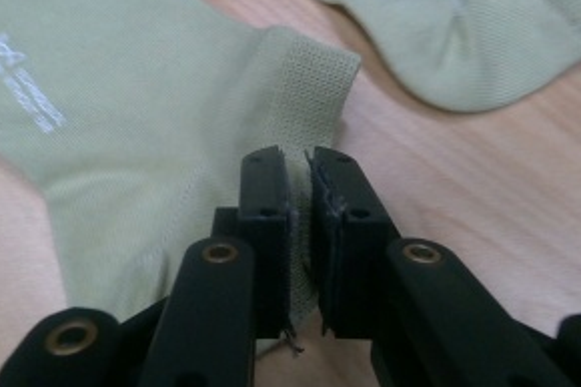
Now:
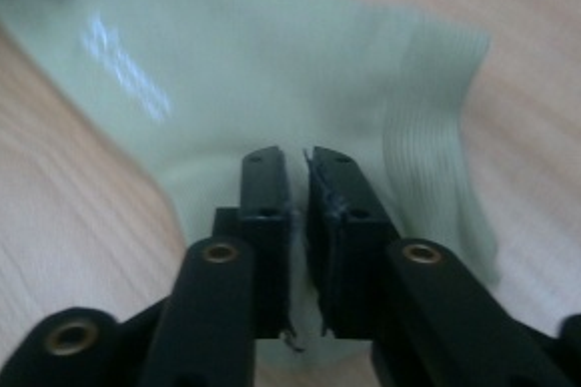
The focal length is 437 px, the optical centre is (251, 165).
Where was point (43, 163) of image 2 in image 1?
out of view
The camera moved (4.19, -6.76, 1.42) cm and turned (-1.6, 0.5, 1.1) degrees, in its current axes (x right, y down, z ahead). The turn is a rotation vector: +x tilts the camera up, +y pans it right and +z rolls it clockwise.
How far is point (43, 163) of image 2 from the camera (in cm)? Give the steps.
In image 1: out of view, so can't triangulate
Depth ≈ 13.0 cm
